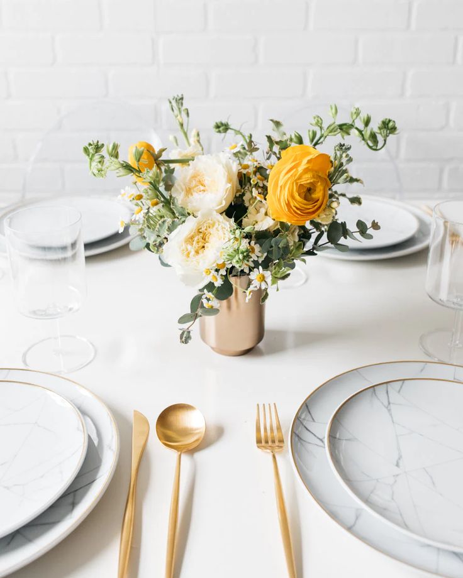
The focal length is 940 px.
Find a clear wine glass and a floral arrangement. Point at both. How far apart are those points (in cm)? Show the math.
Clear wine glass: pixel (49, 281), depth ≈ 119.2 cm
Floral arrangement: pixel (239, 203), depth ≈ 113.8 cm
Difference across the image ≈ 25.8 cm
Depth difference = 119.2 − 113.8 = 5.4 cm
Straight-line distance = √(difference across the image² + depth difference²) = √(25.8² + 5.4²) = 26.4 cm
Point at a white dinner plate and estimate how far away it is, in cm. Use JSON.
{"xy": [391, 250], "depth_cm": 145.7}
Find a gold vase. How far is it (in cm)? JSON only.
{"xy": [235, 322], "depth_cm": 119.9}
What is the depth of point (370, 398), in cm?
109.7
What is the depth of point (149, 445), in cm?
107.9
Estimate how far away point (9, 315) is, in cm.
131.2
